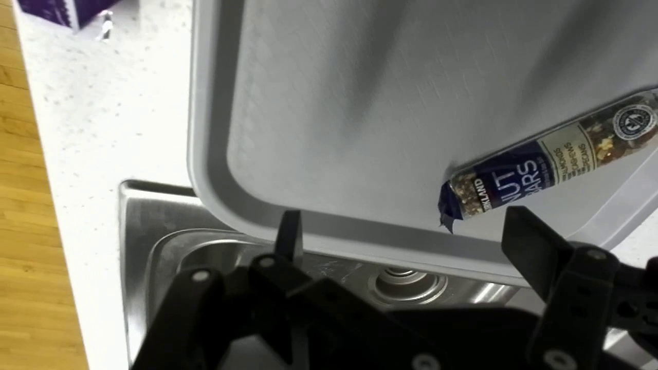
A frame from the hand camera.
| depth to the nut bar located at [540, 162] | 9 in |
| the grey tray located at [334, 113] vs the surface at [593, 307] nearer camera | the surface at [593, 307] |
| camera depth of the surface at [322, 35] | 7 in |
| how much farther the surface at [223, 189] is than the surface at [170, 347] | 6 in |
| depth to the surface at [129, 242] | 11 in |
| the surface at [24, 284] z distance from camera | 65 in |
